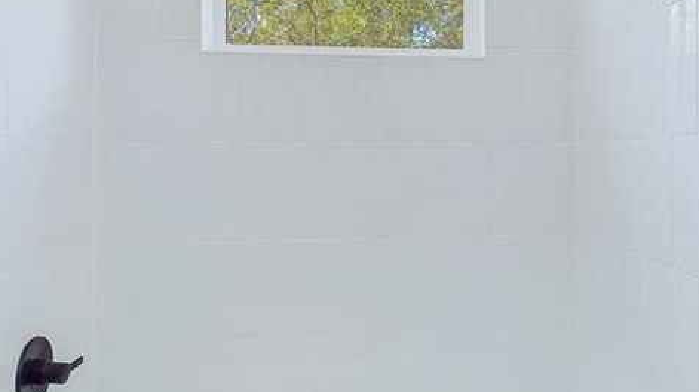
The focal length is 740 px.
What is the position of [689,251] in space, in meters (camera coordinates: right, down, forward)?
(0.65, 0.11, 1.34)

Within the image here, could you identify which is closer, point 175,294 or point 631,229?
point 631,229

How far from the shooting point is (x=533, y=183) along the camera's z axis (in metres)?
2.10

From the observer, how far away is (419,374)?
84.2 inches

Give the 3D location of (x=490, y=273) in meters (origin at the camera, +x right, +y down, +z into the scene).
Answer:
(0.41, 0.22, 2.12)

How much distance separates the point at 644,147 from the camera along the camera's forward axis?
5.10 ft

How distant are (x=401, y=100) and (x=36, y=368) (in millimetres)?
1076

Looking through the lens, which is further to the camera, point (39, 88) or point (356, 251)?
point (356, 251)

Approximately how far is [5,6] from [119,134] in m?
0.56

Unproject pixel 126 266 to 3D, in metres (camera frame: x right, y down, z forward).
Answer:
(-0.57, 0.18, 2.09)

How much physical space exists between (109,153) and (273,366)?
0.72m

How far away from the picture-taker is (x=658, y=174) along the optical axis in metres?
1.48

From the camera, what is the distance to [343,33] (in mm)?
2140

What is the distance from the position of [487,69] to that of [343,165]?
0.49 meters

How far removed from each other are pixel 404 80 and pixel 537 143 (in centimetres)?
43

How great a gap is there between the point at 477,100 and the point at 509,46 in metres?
0.18

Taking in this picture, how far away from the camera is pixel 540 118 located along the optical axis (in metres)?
2.09

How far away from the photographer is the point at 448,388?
2.14m

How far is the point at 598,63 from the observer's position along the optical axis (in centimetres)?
185

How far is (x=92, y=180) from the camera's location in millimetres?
2045
